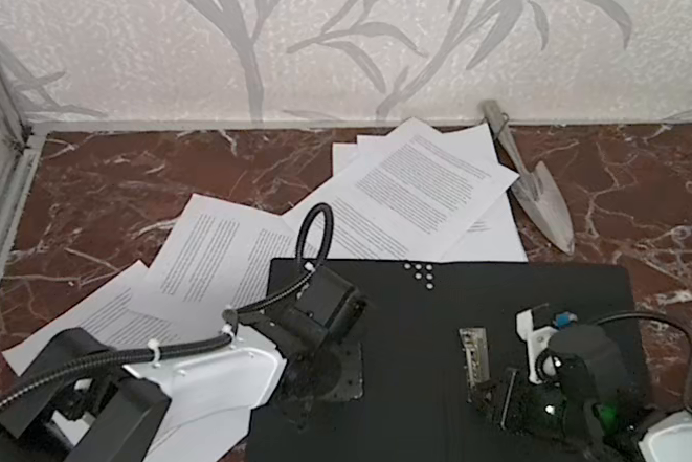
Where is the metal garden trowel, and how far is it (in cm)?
(534, 183), 116.1 cm
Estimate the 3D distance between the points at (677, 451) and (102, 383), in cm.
47.2
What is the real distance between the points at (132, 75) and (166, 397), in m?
0.80
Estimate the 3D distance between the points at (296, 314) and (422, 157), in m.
0.50
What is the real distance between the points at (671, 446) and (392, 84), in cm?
72.3
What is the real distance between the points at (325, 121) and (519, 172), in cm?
32.6
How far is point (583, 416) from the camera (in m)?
0.74
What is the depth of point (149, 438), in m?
0.50
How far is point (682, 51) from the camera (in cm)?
118.7
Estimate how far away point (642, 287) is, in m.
1.05
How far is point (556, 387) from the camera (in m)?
0.82
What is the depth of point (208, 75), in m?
1.21
